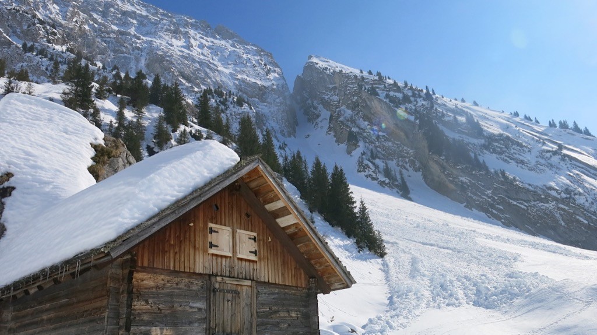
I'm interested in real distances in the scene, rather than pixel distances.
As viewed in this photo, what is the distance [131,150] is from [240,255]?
32.3 meters

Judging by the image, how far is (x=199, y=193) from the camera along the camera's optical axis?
7246 mm

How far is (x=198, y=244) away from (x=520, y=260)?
35606mm

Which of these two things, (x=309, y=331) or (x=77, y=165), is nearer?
(x=309, y=331)

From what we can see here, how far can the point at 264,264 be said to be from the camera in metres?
9.22

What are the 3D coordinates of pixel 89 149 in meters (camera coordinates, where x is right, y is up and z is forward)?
(-8.47, 0.73, 17.48)

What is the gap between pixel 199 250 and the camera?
8070mm

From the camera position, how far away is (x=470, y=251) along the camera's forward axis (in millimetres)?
41375

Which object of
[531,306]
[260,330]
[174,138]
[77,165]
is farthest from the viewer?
[174,138]

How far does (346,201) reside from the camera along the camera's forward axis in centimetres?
4800

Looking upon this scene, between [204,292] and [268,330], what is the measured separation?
5.64ft

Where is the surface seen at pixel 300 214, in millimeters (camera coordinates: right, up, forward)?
(43, -982, 9078)

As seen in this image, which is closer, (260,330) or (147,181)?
(147,181)

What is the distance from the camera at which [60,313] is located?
7.30 metres

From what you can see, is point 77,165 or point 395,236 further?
point 395,236

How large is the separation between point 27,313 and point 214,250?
11.8 feet

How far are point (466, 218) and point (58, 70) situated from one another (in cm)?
7559

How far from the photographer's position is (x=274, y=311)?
9.05 meters

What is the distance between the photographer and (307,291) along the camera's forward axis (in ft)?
32.9

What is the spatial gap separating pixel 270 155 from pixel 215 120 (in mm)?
10453

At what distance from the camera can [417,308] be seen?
2595 cm

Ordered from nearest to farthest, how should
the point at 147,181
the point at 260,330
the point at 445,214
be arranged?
1. the point at 147,181
2. the point at 260,330
3. the point at 445,214

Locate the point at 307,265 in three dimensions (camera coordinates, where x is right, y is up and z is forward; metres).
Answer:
(0.21, -2.31, 10.10)
